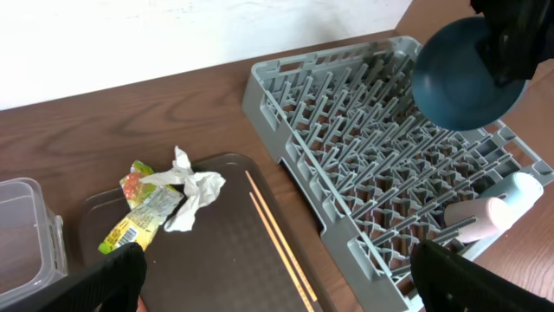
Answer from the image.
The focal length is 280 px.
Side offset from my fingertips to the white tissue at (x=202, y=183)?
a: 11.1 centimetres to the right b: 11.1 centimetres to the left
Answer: b: 11.1 centimetres to the left
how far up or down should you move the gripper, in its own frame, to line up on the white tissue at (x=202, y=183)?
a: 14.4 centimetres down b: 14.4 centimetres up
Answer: a: 14.4 centimetres down
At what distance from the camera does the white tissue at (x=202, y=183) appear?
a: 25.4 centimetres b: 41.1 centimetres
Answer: b: 41.1 centimetres
